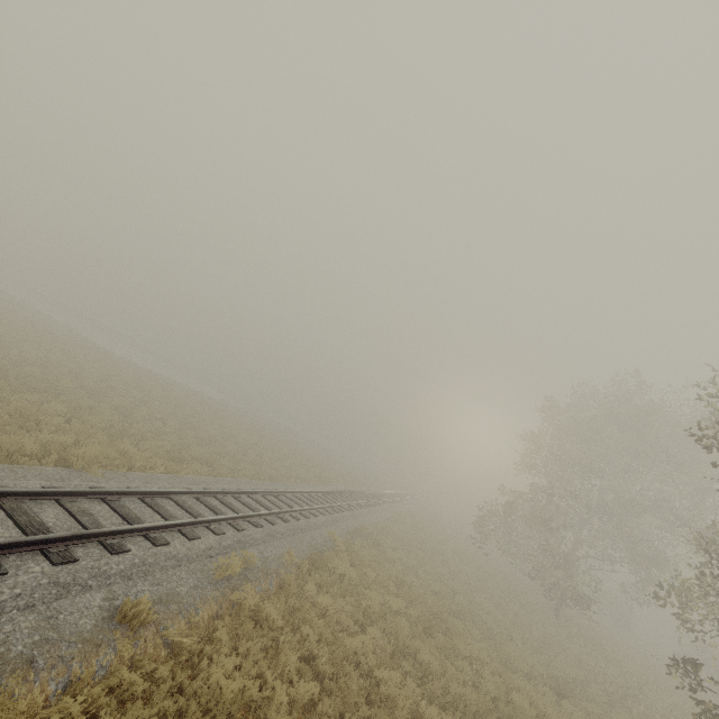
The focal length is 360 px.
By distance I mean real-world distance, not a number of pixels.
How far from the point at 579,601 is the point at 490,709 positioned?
17226 millimetres

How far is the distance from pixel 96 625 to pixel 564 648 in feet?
70.0

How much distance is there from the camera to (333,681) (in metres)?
7.55

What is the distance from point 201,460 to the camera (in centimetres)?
1747

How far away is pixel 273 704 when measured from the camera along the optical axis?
18.8 ft

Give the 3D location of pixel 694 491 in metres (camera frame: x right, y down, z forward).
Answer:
(21.59, 8.50, 23.14)

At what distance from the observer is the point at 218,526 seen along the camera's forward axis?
10203 millimetres

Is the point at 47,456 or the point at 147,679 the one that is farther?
the point at 47,456

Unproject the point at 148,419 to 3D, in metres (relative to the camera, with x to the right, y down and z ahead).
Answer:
(-11.53, 3.29, 19.67)

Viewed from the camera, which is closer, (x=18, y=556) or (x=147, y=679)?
(x=147, y=679)

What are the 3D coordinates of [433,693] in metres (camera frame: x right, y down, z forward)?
(1.76, 8.00, 8.61)

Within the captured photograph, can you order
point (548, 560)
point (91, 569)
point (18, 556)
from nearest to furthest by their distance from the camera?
point (18, 556) → point (91, 569) → point (548, 560)

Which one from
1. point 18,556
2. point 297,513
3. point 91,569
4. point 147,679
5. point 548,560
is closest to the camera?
point 147,679

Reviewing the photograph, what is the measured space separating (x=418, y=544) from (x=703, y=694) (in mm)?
23106

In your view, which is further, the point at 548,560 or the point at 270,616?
the point at 548,560

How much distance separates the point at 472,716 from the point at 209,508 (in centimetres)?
871

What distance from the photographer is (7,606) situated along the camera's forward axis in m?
4.85

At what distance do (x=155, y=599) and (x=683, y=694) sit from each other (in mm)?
32215

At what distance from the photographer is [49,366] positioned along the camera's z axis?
18812 mm

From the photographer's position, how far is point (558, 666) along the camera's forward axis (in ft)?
48.5

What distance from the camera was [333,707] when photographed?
6566 millimetres
